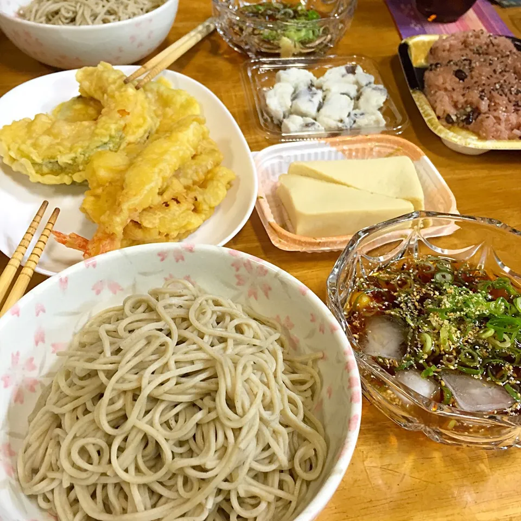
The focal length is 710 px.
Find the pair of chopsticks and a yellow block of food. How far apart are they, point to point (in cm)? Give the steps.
Pair of chopsticks: pixel (171, 53), depth ≈ 56.4 cm
Yellow block of food: pixel (369, 176), depth ≈ 53.0 cm
Offset across the image ≈ 18.2 cm
Depth offset = 56.4 − 53.0 = 3.4 cm
Straight-line distance = √(offset across the image² + depth offset²) = √(18.2² + 3.4²) = 18.5 cm
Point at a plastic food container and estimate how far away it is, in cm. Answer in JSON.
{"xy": [340, 151], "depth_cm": 56.3}
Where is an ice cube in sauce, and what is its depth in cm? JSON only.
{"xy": [476, 393], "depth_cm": 41.7}
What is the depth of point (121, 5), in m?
0.59
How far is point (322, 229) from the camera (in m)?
0.51
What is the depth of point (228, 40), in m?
0.64
